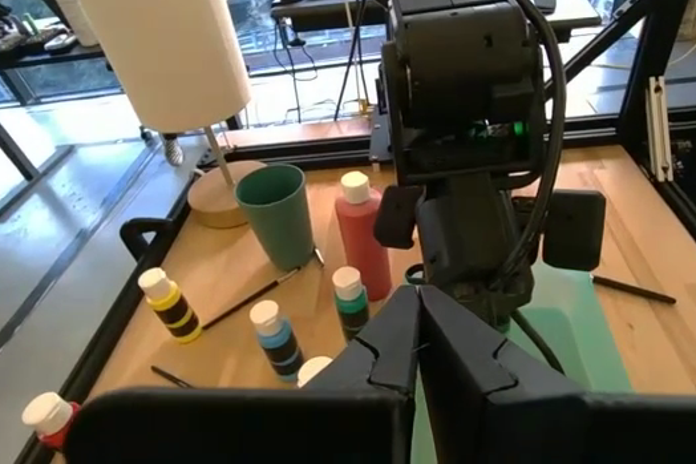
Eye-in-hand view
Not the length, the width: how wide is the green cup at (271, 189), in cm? 7.2 cm.
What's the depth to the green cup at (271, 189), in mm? 549 mm.
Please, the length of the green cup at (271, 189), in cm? 13.1 cm.
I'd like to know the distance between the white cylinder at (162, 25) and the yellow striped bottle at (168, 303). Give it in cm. 30.6 cm.
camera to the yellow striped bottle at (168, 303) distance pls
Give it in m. 0.463 m.
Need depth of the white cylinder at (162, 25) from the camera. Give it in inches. 18.6 in.
